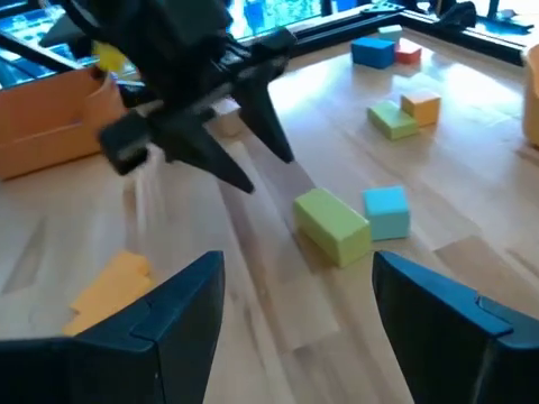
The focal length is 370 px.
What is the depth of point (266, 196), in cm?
35.1
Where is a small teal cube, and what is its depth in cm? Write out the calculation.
Position in the image: (385, 200)
Edge pixels: (384, 188), (390, 238)
Apparent size = sqrt((390 - 384)^2 + (238 - 188)^2) = 50 px
True size: about 3.8 cm
Depth = focal length * true size / apparent size = 370 * 3.8 / 50 = 28.1 cm
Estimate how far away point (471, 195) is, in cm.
30.2
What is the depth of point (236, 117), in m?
0.451
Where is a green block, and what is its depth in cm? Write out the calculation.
Position in the image: (335, 226)
Edge pixels: (303, 195), (364, 253)
Apparent size = sqrt((364 - 303)^2 + (253 - 195)^2) = 84 px
True size: about 6.5 cm
Depth = focal length * true size / apparent size = 370 * 6.5 / 84 = 28.6 cm
